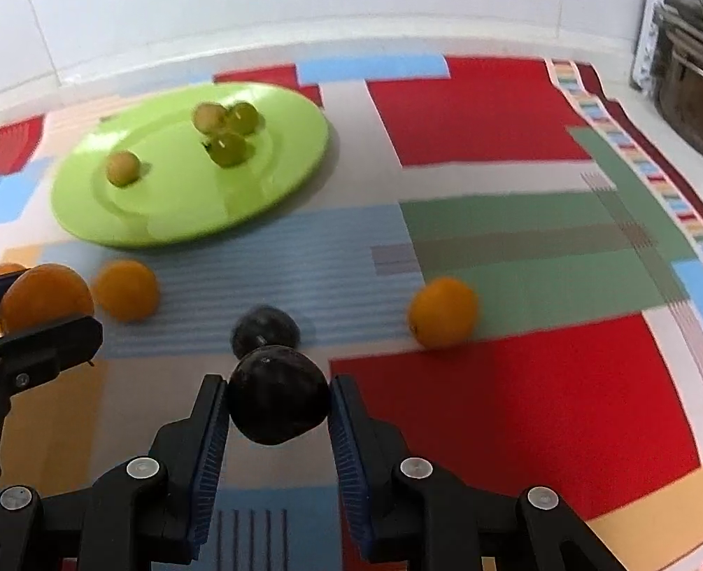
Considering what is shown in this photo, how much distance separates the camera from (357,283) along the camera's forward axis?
0.230m

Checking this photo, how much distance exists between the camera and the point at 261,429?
11.3 centimetres

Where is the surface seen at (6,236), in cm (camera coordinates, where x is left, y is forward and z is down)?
(27.1, 26.1, -3.8)

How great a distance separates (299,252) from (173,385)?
0.340 feet

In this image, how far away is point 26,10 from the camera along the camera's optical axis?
0.290 meters

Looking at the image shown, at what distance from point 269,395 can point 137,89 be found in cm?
40.9

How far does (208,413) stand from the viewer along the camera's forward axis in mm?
95

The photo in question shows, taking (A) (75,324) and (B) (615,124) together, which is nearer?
(A) (75,324)

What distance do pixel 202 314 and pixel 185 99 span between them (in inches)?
9.58

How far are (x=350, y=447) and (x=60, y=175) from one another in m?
0.320

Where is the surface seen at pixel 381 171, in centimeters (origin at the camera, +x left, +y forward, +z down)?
(-2.3, 29.7, -8.0)

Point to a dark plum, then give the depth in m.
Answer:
[278,398], 0.110 m

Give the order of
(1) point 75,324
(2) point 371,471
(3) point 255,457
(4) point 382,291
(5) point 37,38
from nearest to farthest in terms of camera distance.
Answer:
(2) point 371,471
(1) point 75,324
(3) point 255,457
(4) point 382,291
(5) point 37,38

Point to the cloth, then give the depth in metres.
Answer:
(516, 406), 0.184 metres

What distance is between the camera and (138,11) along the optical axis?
333mm

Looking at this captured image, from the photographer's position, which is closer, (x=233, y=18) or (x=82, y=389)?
(x=82, y=389)

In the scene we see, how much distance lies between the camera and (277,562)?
0.140 metres

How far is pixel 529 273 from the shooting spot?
23.6 centimetres

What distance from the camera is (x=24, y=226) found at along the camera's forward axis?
0.879 feet
